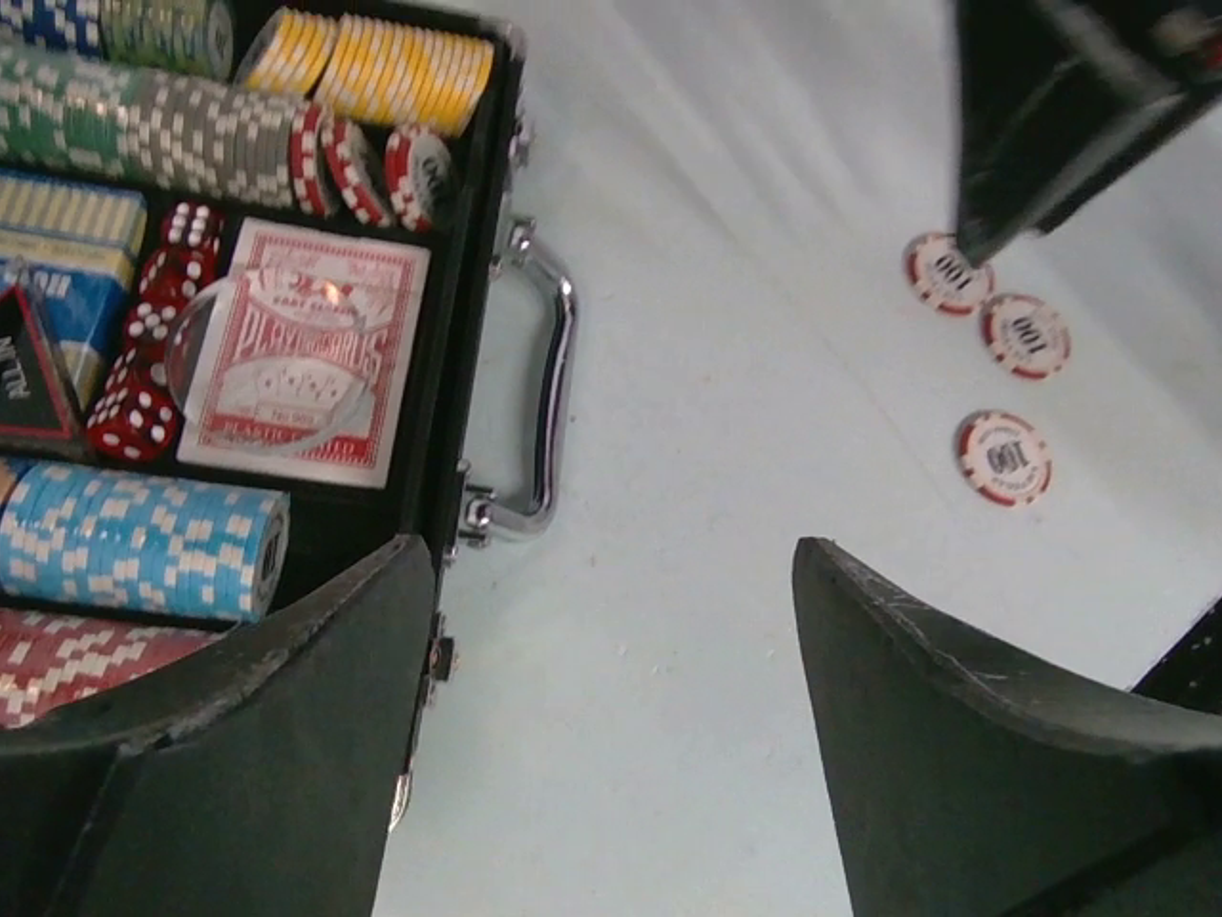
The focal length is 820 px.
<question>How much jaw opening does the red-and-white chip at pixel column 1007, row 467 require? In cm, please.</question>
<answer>Roughly 4.3 centimeters.</answer>
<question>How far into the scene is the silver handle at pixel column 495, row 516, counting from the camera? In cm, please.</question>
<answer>Its depth is about 26.7 centimeters.</answer>
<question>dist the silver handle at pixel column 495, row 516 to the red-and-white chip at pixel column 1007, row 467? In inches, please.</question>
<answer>Somewhere around 8.3 inches.</answer>
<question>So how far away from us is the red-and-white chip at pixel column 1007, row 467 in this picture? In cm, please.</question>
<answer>About 33.5 centimeters from the camera.</answer>
